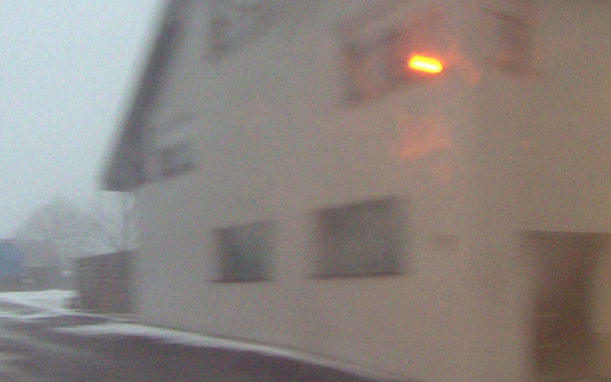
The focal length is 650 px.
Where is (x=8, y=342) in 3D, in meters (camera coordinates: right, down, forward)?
(-6.09, 2.95, 12.39)

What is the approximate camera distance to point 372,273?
33.4ft

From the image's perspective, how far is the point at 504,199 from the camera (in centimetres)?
922

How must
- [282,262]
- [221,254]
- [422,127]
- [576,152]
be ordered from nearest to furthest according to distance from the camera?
[422,127] → [576,152] → [282,262] → [221,254]

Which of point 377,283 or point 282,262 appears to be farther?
point 282,262

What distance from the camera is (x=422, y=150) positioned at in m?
9.48

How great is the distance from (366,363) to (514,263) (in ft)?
8.34

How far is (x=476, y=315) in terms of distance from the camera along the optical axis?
8669 millimetres

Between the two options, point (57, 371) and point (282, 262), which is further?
point (282, 262)

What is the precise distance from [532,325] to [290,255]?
3.97 meters

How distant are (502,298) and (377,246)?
2.04m

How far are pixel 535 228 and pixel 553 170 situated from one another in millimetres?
865

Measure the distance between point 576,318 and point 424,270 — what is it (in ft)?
9.93

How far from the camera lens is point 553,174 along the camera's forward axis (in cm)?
998

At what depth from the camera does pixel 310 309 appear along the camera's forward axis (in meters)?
11.2

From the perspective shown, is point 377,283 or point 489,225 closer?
point 489,225

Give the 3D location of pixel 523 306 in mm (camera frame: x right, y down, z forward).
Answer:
(2861, 1521, 9303)

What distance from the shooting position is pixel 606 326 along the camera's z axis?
35.5 ft

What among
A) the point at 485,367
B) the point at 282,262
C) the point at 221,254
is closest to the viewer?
the point at 485,367

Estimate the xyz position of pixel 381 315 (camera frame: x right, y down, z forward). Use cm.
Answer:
(110, 177, 986)

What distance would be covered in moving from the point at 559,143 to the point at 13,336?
11179 millimetres

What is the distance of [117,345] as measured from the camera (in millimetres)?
11834

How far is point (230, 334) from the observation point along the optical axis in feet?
43.0
